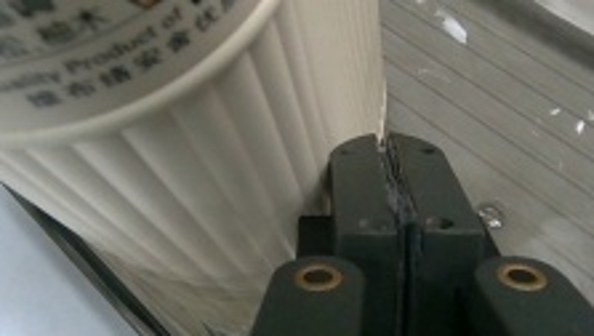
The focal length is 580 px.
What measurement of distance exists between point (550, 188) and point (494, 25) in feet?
0.198

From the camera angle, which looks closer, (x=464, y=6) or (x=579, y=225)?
(x=579, y=225)

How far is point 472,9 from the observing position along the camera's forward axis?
0.637 ft

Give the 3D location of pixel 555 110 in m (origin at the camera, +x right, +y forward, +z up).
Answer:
(0.080, 0.173, 0.018)

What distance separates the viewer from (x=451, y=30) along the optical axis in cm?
19.2

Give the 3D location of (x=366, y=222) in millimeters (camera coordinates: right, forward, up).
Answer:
(10, 81, -8)

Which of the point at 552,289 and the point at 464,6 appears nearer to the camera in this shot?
the point at 552,289

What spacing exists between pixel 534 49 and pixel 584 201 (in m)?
0.054

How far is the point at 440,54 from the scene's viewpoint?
18.9 centimetres

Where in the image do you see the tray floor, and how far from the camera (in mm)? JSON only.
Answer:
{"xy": [592, 201], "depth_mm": 159}

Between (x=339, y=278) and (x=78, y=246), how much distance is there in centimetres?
12.9

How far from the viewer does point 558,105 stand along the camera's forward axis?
174 mm

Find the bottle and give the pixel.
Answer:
(99,30)

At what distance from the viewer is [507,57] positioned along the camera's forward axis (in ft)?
0.603

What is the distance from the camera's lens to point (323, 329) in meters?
0.062

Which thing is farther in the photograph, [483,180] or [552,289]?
[483,180]

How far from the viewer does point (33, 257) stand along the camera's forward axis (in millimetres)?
180

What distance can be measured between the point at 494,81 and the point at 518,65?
10mm

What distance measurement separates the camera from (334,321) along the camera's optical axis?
63 mm
